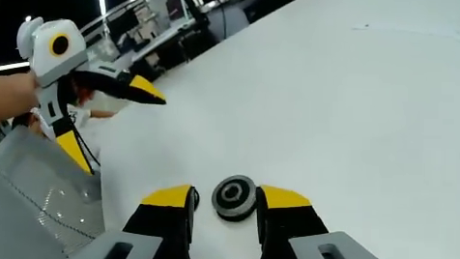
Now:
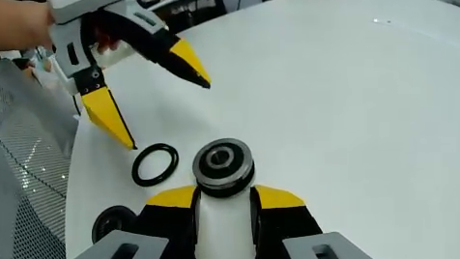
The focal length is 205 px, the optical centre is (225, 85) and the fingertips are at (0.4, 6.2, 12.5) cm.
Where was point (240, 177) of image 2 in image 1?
[249, 205]
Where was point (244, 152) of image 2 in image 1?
[249, 184]
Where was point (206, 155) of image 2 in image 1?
[221, 191]
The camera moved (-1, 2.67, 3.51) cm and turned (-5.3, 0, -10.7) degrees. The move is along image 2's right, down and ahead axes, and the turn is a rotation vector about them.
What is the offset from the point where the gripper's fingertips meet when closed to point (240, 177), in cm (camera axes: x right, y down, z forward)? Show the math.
In image 1: (249, 205)
Lens distortion: too large to triangulate
Depth ≈ 12.0 cm
Right of the camera ≈ 0.9 cm
Down from the camera ≈ 5.8 cm
From the fingertips = (right, down, depth) - fingertips = (0.9, 5.8, 12.0) - (0.4, 6.2, 12.5) = (0.5, -0.4, -0.5) cm
Would the fingertips close on that exact spot? yes
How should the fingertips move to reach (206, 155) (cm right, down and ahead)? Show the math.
In image 1: (221, 191)
Lens distortion: too large to triangulate
Depth ≈ 13.9 cm
Right of the camera ≈ -1.4 cm
Down from the camera ≈ 4.9 cm
From the fingertips = (right, down, depth) - fingertips = (-1.4, 4.9, 13.9) - (0.4, 6.2, 12.5) = (-1.8, -1.3, 1.4) cm
Would the fingertips close on that exact spot? maybe
